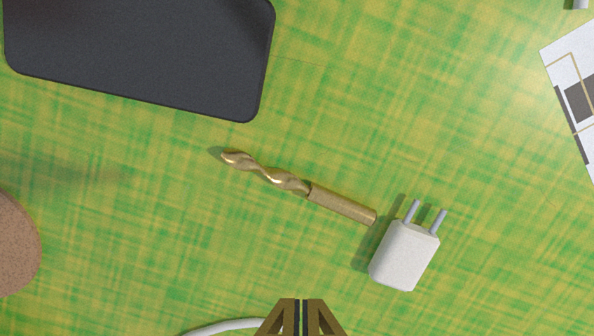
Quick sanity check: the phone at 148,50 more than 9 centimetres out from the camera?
Yes.
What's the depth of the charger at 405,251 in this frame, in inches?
8.9 inches.
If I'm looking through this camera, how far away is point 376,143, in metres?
0.220 metres.
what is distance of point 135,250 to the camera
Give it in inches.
9.8 inches.
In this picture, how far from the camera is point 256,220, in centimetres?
23.9 centimetres.
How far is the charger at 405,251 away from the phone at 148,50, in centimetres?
19.5 centimetres.
